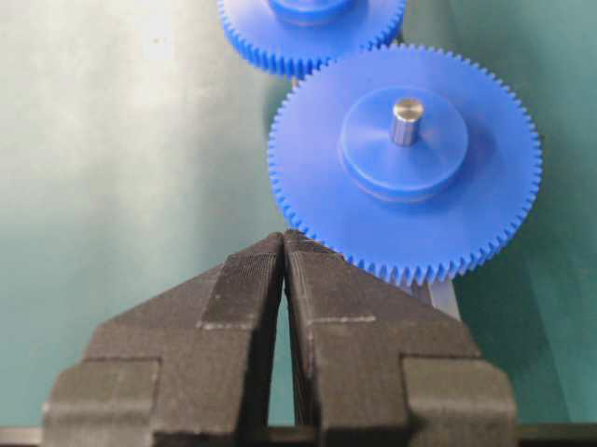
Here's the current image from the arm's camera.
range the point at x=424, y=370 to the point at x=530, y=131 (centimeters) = 21.2
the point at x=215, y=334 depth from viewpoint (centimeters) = 8.6
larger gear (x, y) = x=403, y=167
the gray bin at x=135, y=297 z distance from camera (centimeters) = No gray bin in this image.
